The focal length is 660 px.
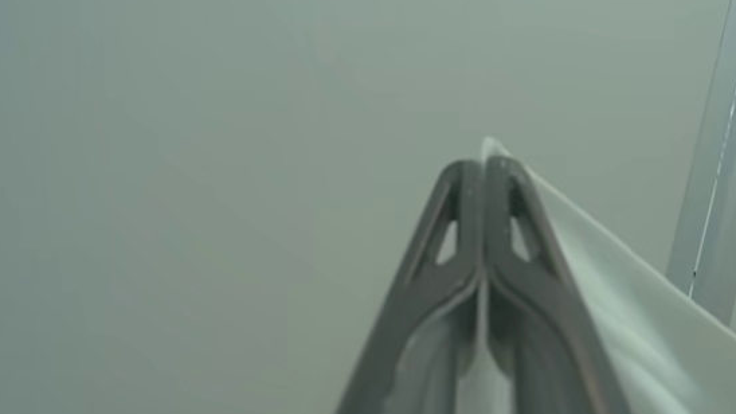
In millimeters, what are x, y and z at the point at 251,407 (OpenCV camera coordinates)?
(-84, 149, 520)

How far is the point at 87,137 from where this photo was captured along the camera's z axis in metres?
0.501

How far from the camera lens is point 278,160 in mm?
518

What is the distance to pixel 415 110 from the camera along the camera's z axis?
526 mm

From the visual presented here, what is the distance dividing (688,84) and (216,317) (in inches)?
17.33

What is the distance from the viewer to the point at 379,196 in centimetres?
52.9

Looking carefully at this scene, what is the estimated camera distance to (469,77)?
528mm

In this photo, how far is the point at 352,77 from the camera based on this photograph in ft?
1.701

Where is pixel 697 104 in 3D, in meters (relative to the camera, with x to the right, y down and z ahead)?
(0.295, -0.091, 0.549)

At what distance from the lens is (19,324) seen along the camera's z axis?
500 mm

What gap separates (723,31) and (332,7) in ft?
1.144

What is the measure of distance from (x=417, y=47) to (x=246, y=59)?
133mm

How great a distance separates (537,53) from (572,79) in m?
0.039

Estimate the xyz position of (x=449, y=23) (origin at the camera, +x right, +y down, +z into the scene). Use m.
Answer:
(0.066, -0.150, 0.523)

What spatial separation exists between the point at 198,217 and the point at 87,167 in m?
0.085

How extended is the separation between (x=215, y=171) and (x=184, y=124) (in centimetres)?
4.2

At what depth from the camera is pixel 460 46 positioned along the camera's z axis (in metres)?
0.524

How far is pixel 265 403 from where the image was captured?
52.1 centimetres
